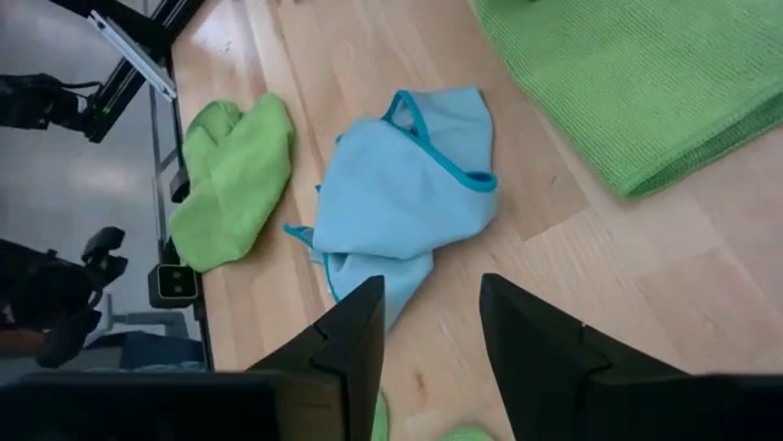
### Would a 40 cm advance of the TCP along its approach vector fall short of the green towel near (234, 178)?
Nope.

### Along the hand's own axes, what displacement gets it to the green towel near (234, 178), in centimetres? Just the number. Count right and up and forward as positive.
-17.7, -4.7, 31.0

